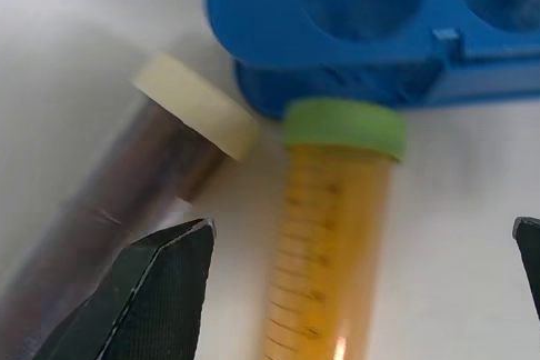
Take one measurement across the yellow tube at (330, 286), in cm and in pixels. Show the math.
Real span ≈ 2.9 cm
Opposite edges: (272, 278), (372, 292)
Span in the image = √((372 − 272)² + (292 − 278)²) = 101 px
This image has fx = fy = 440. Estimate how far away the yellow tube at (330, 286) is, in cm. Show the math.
Depth = focal length × real span / span in the image = 440 × 2.9 / 101 = 12.6 cm
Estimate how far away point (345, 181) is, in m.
0.117
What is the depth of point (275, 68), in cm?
10.1
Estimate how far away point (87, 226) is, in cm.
11.5
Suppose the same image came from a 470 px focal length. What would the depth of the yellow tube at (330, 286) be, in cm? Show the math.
Depth = focal length × real span / span in the image = 470 × 2.9 / 101 = 13.5 cm
